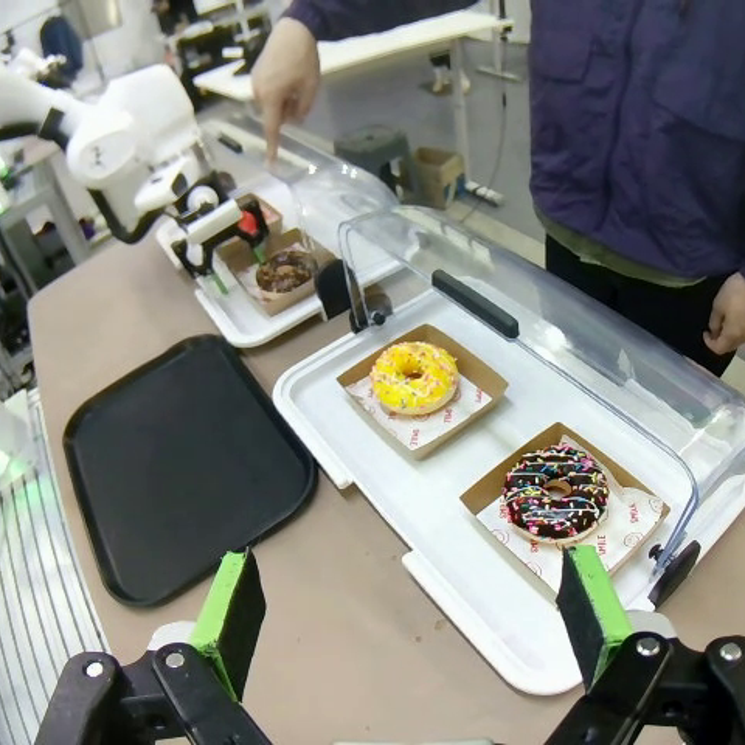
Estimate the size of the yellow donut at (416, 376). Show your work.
Physical size: about 9.1 cm
Opposite edges: (374, 391), (455, 364)
Size in the image = sqrt((455 - 374)^2 + (391 - 364)^2) = 85 px
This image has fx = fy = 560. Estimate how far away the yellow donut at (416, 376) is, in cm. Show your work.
Distance from the camera = focal length * physical size / size in the image = 560 * 9.1 / 85 = 60.0 cm
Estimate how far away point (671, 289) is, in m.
0.75
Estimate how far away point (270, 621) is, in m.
0.46
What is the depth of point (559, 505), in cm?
47.3
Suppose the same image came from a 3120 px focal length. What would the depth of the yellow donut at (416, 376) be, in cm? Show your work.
Distance from the camera = focal length * physical size / size in the image = 3120 * 9.1 / 85 = 334.0 cm
